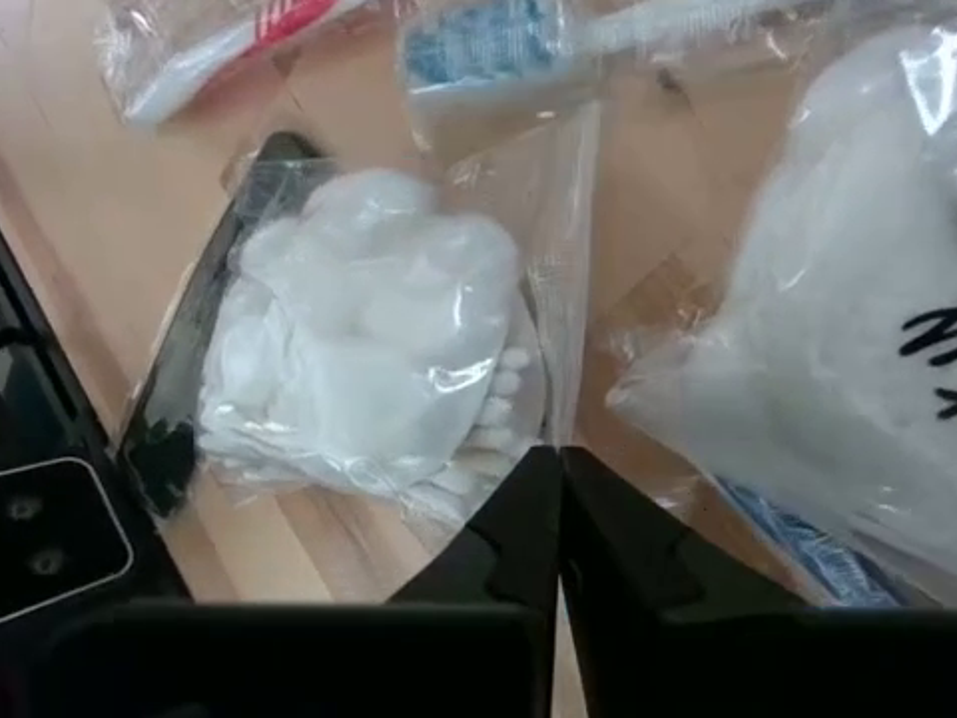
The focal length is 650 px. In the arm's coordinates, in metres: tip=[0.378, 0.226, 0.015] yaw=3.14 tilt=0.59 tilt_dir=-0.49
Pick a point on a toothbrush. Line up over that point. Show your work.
Toothbrush: at (232, 50)
Going straight down, the gripper lands at: (610, 445)
Offset right in the image ≈ -0.100 m
Offset up in the image ≈ 0.092 m
Image right, in the arm's axes = (cos(yaw), sin(yaw)) = (cos(3.14), sin(3.14)) = (-1.000, 0.002)
Image up, in the arm's axes = (-sin(yaw), cos(yaw)) = (-0.002, -1.000)
Move = offset right × image right + offset up × image up = -0.100 × (-1.000, 0.002) + 0.092 × (-0.002, -1.000) = (0.100, -0.092) m
Target = tip + move = (0.378, 0.226) + (0.100, -0.092) = (0.478, 0.134) m
Length of the move = √(0.100² + (-0.092)²) = 0.136 m
Lined up before the move (within 0.02 m)? 0.136 ≥ 0.02, so no
